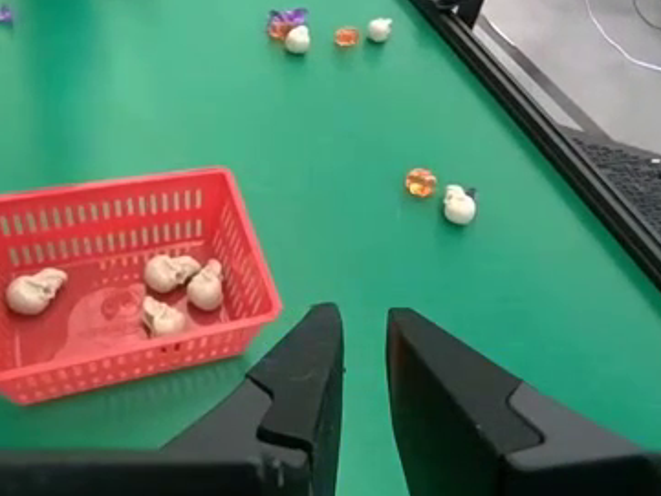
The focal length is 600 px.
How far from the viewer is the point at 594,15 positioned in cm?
268.4

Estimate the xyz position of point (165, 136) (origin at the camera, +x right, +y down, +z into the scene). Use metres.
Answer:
(-0.129, -0.087, 0.458)

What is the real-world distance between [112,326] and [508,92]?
419 millimetres

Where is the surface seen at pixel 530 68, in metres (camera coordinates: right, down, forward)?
(0.763, -0.688, 2.274)

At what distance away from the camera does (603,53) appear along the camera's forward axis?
246.0 centimetres

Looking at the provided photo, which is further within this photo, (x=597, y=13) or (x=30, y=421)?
(x=597, y=13)

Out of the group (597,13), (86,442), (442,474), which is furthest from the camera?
(597,13)

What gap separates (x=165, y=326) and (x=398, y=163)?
9.66 inches

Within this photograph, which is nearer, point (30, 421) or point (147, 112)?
point (30, 421)

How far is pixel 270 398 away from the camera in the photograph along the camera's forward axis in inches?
2.75

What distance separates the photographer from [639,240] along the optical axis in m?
0.475

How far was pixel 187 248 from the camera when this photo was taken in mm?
390

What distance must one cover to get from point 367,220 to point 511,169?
0.156 meters

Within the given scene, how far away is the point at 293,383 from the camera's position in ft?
0.242

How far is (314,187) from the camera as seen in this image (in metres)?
0.454

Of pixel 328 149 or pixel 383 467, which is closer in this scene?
pixel 383 467

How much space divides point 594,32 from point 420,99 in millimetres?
2421

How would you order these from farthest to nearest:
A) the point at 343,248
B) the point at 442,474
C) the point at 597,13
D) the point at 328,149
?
the point at 597,13, the point at 328,149, the point at 343,248, the point at 442,474

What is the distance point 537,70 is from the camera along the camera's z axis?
7.458 feet

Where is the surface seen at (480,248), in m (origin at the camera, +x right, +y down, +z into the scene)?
(0.113, 0.000, 0.452)

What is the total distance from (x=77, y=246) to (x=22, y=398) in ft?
0.323

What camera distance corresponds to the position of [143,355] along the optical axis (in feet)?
0.988

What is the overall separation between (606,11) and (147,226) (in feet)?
9.621
